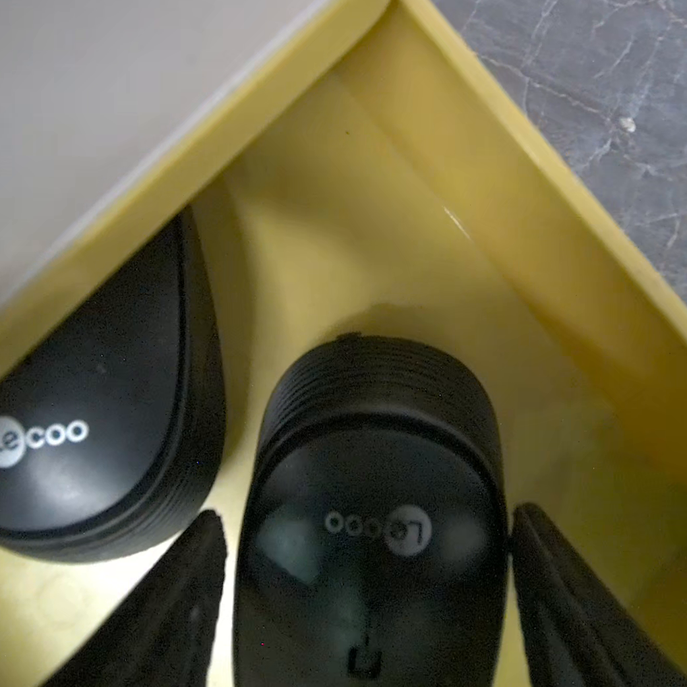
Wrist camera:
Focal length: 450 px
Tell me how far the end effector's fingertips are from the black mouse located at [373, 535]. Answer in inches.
0.7
